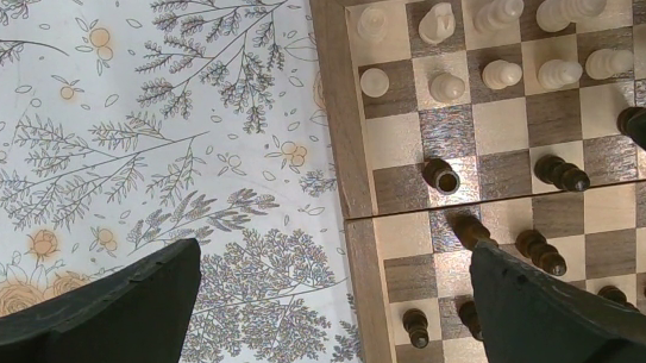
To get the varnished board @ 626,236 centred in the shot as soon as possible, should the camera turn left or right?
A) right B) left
A
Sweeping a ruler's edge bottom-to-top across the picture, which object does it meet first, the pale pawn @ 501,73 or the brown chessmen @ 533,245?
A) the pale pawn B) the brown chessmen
B
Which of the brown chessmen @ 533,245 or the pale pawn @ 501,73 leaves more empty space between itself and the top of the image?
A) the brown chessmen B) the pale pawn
A
